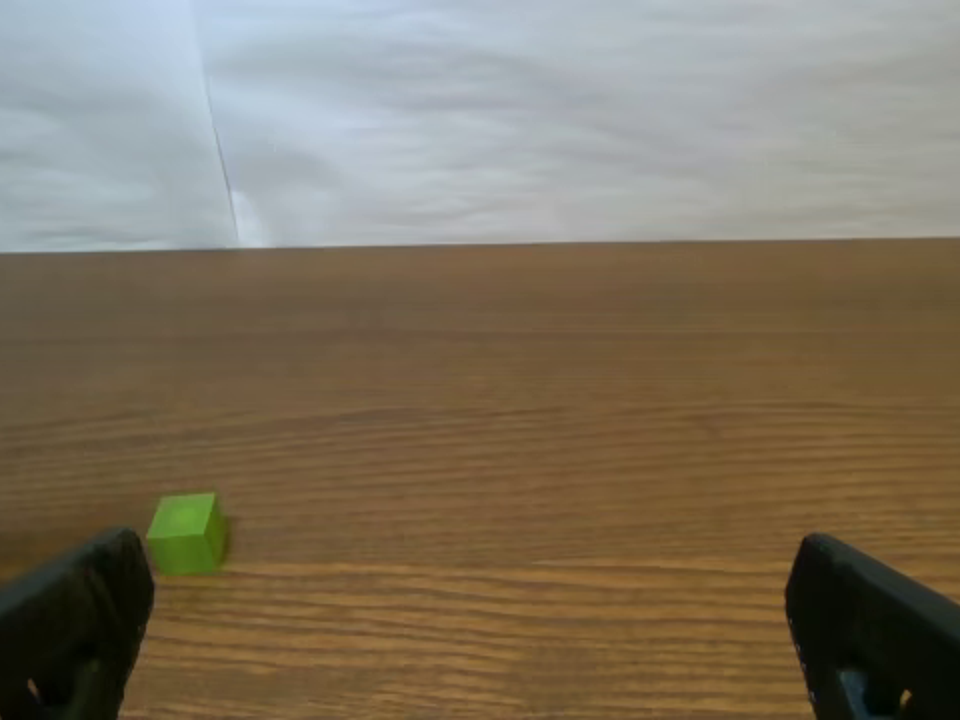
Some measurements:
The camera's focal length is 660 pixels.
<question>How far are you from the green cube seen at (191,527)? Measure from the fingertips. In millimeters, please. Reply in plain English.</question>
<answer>Something like 239 mm.</answer>
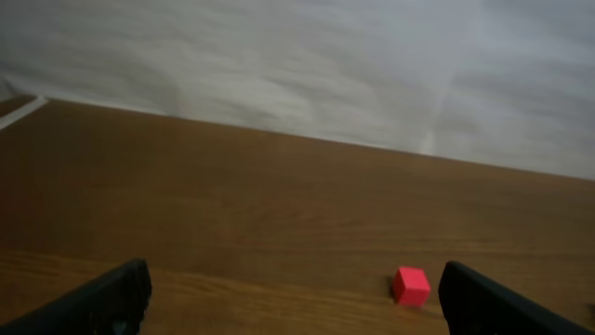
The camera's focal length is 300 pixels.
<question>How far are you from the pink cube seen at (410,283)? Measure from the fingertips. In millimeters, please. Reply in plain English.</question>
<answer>Something like 250 mm.</answer>
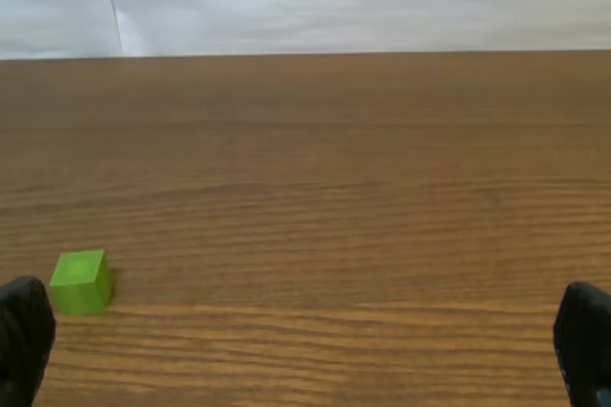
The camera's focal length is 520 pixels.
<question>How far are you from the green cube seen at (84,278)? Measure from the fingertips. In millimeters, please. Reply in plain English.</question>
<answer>Something like 237 mm.</answer>
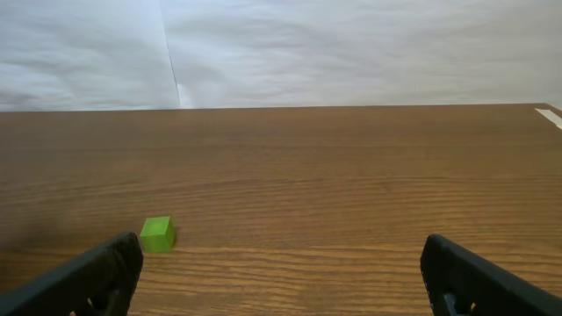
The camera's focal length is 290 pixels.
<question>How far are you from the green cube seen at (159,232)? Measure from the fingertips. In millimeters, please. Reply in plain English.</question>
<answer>Something like 238 mm.</answer>
